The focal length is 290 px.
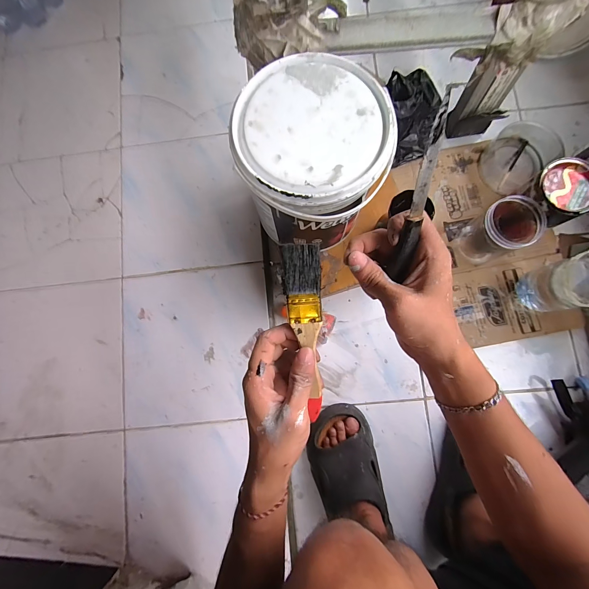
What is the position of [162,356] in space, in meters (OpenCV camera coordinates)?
(-0.266, 0.124, 0.580)

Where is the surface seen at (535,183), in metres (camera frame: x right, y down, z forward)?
(0.408, -0.188, 0.487)

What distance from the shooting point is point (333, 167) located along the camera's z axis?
0.301 m

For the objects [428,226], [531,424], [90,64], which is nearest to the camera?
[428,226]

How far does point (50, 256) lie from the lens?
61.2 cm

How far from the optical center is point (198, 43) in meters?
0.662

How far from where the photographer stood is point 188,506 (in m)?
0.527

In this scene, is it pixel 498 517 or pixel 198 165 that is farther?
pixel 198 165

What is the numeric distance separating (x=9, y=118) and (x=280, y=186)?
2.606 feet

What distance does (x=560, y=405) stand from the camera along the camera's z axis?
1.765 ft

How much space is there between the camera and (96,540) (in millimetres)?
536

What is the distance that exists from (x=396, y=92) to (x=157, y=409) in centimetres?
81.3

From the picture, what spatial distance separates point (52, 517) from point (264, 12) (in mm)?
904

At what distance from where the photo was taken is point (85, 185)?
629 mm

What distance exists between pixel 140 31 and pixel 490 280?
971 millimetres

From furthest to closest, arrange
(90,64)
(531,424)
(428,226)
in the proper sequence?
(90,64), (531,424), (428,226)

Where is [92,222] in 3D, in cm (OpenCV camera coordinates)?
(-44.0, -15.6, 62.6)

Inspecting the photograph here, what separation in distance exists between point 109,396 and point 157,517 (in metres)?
0.241

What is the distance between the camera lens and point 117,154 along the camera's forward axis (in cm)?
64.1

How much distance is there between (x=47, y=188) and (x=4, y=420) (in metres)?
0.492

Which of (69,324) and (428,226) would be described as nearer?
(428,226)

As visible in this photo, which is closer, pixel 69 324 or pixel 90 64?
pixel 69 324

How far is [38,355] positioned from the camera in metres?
0.592
